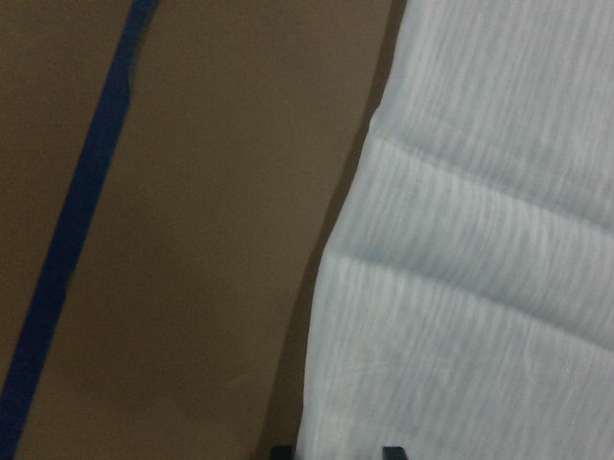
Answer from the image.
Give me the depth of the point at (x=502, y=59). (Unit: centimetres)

17.4

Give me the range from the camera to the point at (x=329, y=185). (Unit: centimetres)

16.1

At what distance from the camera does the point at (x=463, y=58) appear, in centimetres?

17.1

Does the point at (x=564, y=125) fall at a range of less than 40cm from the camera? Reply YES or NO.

YES

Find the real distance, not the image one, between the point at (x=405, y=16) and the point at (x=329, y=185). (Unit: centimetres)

7.0

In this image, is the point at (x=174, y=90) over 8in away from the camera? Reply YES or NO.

NO

